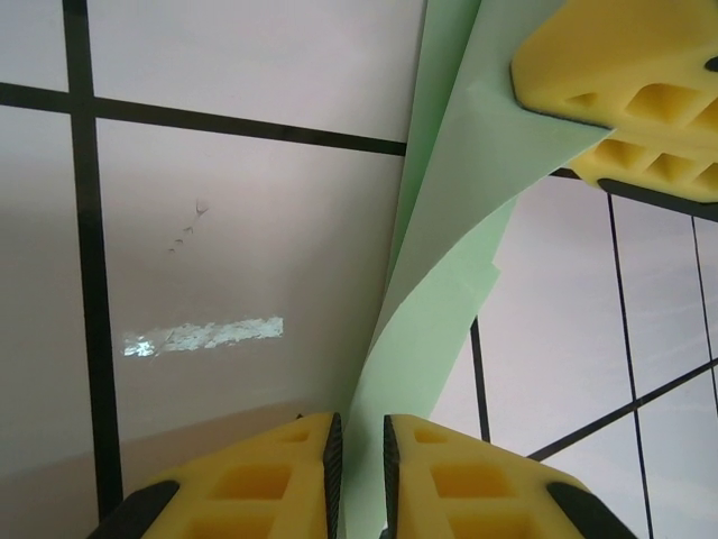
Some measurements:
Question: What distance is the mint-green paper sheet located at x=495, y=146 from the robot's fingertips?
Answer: Estimated at 7.1 centimeters.

